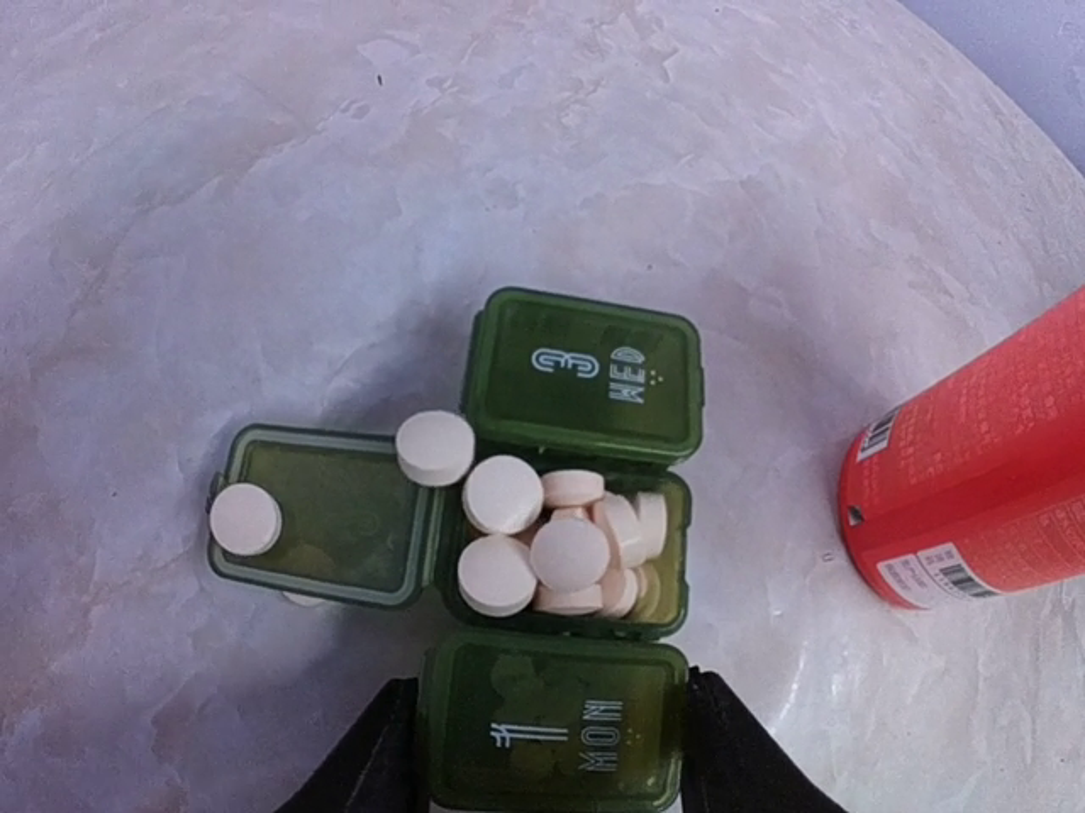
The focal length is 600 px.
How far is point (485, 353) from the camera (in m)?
0.10
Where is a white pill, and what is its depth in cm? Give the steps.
Position in the image: (434, 441)
Endpoints: (397, 449), (473, 449)
Apparent span = 473 - 397 = 76 px
Physical span ~ 1.2 cm
Depth = focal length * physical span / apparent span = 600 * 1.2 / 76 = 9.5 cm
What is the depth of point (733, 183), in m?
0.17
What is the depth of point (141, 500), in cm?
9.9
